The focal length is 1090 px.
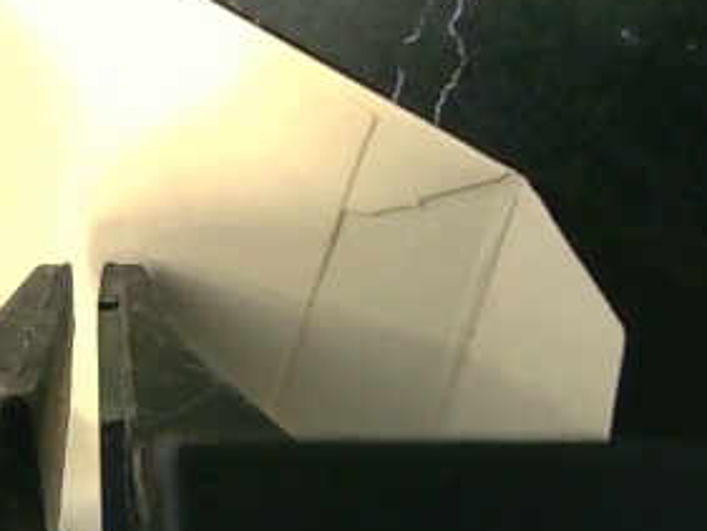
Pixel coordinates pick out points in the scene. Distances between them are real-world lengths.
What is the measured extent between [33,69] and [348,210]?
0.056 meters

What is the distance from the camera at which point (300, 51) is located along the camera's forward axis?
0.112m

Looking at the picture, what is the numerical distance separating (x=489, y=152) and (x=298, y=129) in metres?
0.024

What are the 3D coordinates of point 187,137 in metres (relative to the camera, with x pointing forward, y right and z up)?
(0.130, -0.020, 0.015)

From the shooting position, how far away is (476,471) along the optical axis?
3.6 centimetres

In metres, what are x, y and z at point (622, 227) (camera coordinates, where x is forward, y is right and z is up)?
(0.097, 0.022, 0.003)

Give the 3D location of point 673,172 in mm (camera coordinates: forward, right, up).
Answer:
(92, 25, 8)

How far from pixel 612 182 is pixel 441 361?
0.102ft

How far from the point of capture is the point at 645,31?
0.088m

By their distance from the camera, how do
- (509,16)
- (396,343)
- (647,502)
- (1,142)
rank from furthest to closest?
1. (1,142)
2. (396,343)
3. (509,16)
4. (647,502)

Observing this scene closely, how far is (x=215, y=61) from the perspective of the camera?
12.1cm

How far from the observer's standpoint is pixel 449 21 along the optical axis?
9.9cm

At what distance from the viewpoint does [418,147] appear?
10.7 centimetres

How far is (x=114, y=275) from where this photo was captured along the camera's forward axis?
5.63 inches

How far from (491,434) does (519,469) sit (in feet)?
0.285

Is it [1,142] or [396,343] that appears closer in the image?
[396,343]

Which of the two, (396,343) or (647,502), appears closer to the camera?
(647,502)

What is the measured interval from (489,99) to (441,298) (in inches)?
0.93

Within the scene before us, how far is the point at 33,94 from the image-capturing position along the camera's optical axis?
149 millimetres

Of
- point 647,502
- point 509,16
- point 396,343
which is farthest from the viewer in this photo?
point 396,343

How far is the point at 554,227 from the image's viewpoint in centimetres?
10.2

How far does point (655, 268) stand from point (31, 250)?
10.5cm
